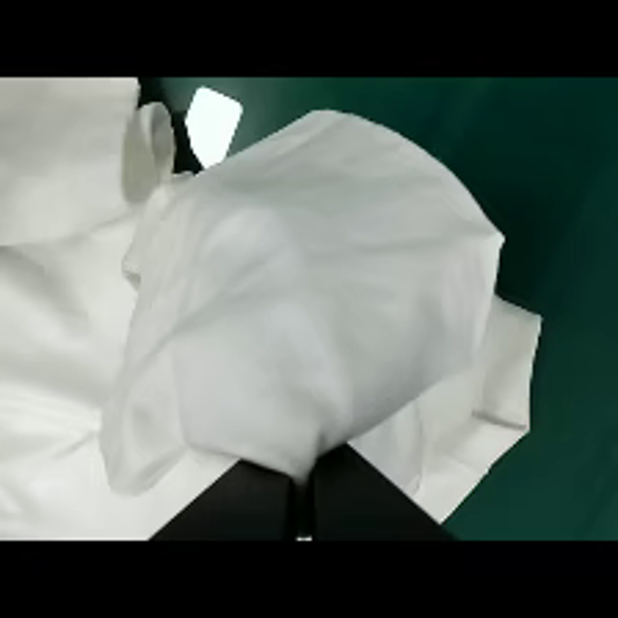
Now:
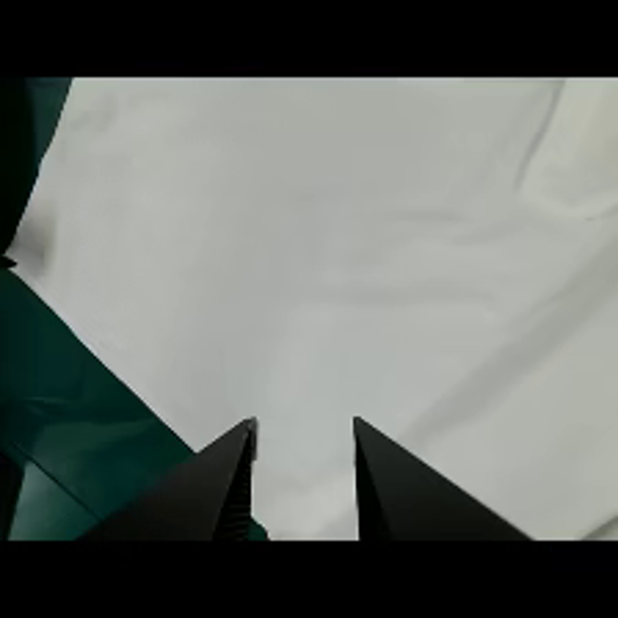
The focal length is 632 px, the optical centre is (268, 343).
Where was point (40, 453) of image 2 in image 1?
out of view
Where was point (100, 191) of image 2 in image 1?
out of view
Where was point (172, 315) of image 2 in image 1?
out of view
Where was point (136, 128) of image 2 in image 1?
out of view
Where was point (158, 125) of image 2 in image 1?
out of view
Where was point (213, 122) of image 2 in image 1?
out of view
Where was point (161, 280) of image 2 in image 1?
out of view
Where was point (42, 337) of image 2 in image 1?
out of view
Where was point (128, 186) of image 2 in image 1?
out of view
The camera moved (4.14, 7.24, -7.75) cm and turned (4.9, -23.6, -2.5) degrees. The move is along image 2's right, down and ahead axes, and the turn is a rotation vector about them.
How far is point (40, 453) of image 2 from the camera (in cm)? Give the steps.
Same point in image 1: out of view, so can't triangulate
Depth ≈ 65.7 cm
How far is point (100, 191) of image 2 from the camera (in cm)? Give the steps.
Same point in image 1: out of view, so can't triangulate
Depth ≈ 56.3 cm
